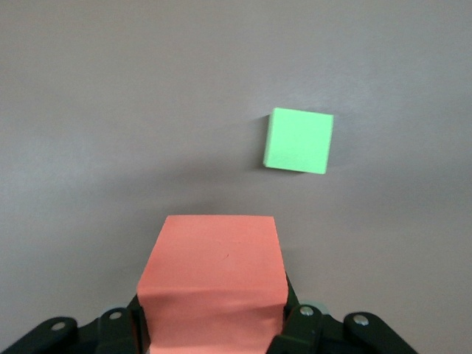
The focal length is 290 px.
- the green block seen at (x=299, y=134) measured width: 0.06 m
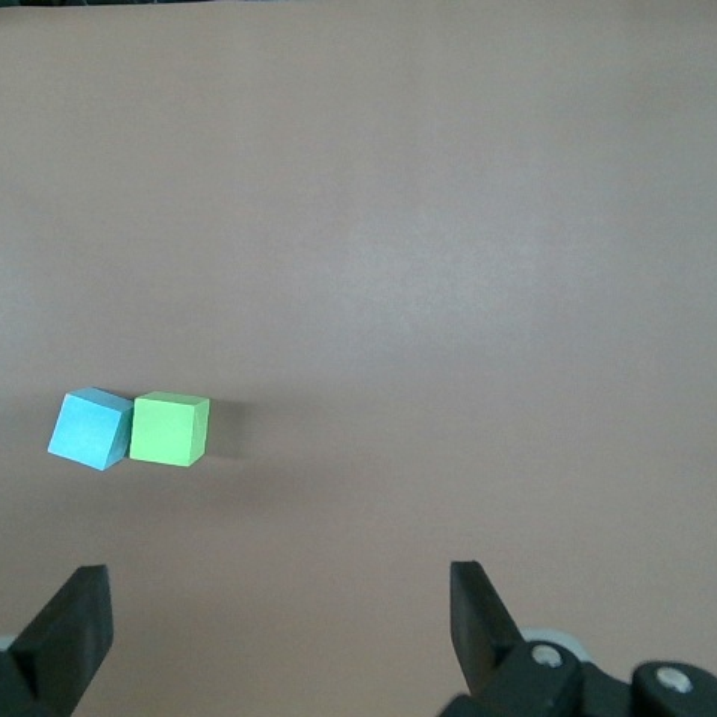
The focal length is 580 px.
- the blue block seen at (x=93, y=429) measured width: 0.07 m
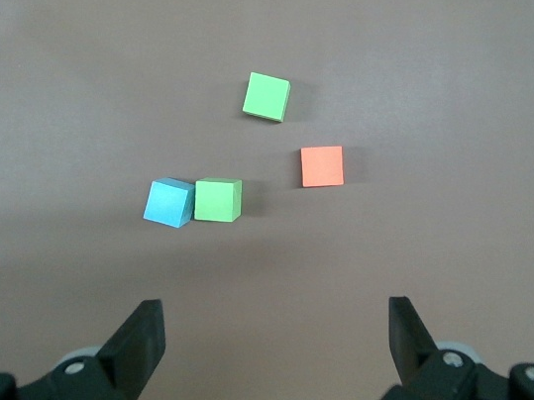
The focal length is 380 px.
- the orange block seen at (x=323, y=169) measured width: 0.06 m
